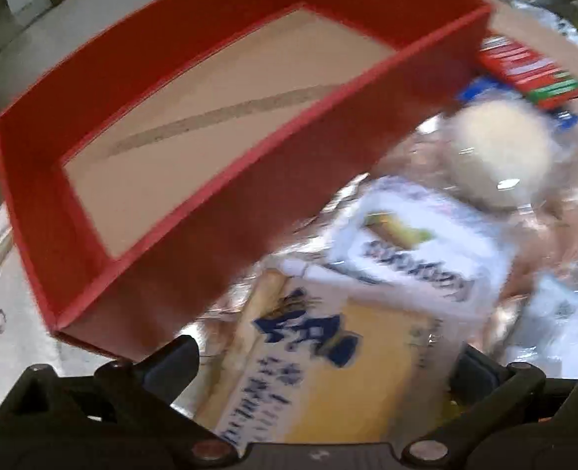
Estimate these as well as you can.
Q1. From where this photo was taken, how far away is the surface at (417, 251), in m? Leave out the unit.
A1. 0.157

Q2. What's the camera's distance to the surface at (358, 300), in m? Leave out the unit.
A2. 0.134

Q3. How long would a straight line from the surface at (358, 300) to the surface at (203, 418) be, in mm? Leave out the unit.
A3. 78

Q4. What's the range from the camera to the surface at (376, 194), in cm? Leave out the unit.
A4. 17.7

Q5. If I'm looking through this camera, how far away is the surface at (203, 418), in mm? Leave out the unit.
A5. 133

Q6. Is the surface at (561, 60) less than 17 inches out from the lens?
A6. yes

